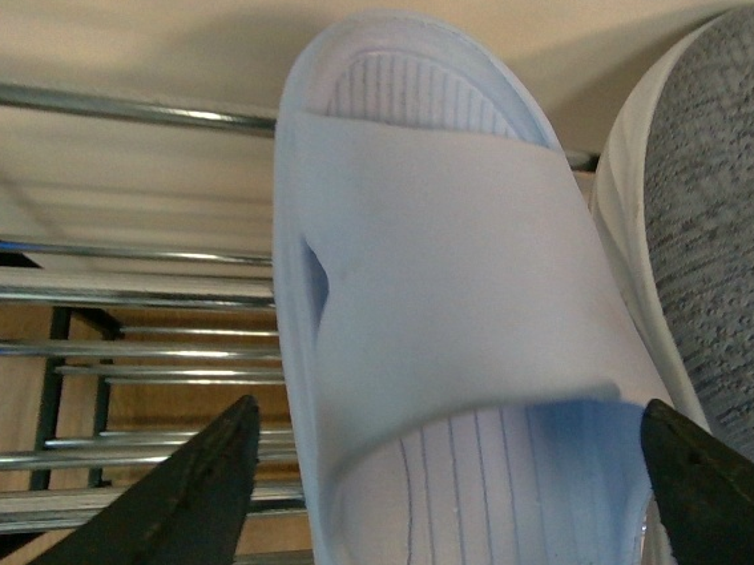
To line up with the gripper, the grey knit sneaker at (x=741, y=234) should be shifted sideways, as seen in the image, to the left.
The position of the grey knit sneaker at (x=741, y=234), relative to the rack bars at (x=126, y=109) in the camera's left/right, up/down and forward/back directions, is 18.2 centimeters right, 3.7 centimeters down and 0.1 centimeters back.
